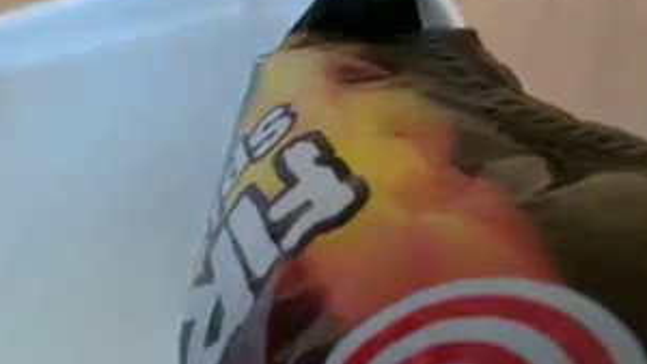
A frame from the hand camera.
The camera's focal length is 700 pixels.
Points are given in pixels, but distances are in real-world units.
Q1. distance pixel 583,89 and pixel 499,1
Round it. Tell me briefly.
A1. Around 3 centimetres, point to point.

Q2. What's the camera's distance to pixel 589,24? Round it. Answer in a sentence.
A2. The depth is 19 centimetres.

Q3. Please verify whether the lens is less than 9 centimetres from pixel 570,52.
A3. No

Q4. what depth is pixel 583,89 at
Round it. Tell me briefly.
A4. Depth: 20 centimetres.

